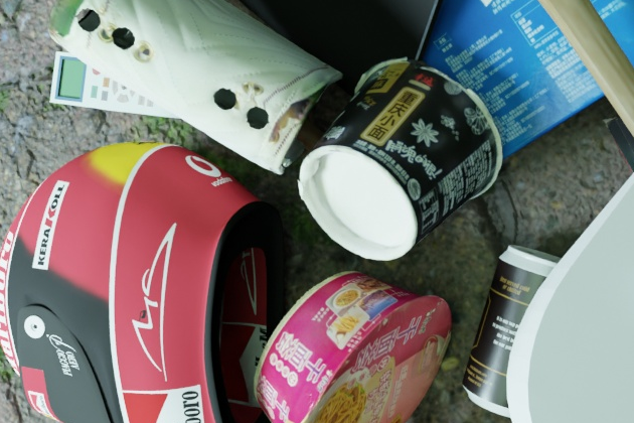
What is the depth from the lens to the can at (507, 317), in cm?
75.5
